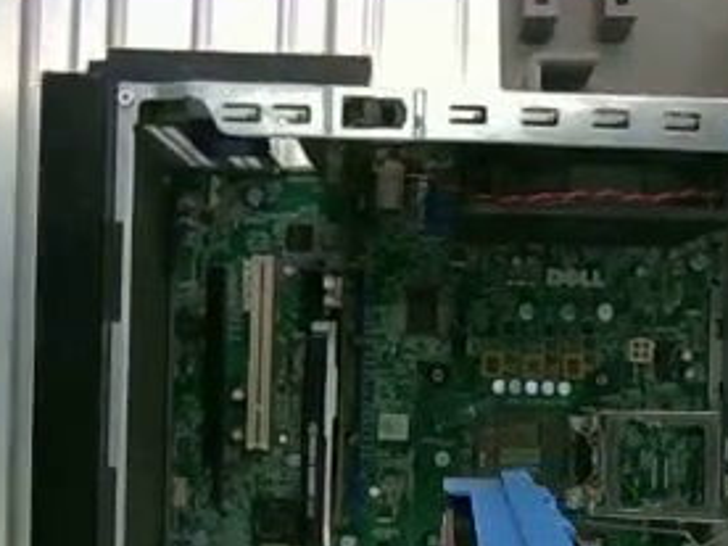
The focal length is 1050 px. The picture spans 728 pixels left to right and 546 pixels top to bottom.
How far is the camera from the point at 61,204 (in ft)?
1.069

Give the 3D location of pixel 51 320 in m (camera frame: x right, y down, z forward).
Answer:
(-0.093, 0.015, 0.323)

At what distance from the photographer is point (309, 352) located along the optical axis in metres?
0.408

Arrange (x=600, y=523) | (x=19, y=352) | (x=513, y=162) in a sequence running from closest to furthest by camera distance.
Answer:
(x=513, y=162) < (x=600, y=523) < (x=19, y=352)

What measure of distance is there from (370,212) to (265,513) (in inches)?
5.66

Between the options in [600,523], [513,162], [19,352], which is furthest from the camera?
[19,352]

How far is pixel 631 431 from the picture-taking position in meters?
0.465

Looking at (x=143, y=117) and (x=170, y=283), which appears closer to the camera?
(x=143, y=117)

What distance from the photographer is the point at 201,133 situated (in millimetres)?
352

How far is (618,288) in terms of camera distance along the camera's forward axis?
471 mm

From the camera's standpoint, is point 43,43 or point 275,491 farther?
point 43,43

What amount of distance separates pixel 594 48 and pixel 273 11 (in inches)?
5.98

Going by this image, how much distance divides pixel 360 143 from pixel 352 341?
0.131m

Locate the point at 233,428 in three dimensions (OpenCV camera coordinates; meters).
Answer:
(-0.058, 0.070, 0.472)

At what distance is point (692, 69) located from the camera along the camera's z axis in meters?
0.487

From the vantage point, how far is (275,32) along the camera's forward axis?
0.507 m

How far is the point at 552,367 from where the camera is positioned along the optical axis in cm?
46.9

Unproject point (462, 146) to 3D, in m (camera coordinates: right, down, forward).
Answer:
(0.031, -0.039, 0.328)

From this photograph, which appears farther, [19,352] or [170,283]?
[19,352]

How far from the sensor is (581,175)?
33.2 cm

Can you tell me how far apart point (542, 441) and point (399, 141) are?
19.7 centimetres

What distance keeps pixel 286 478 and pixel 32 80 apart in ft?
0.725
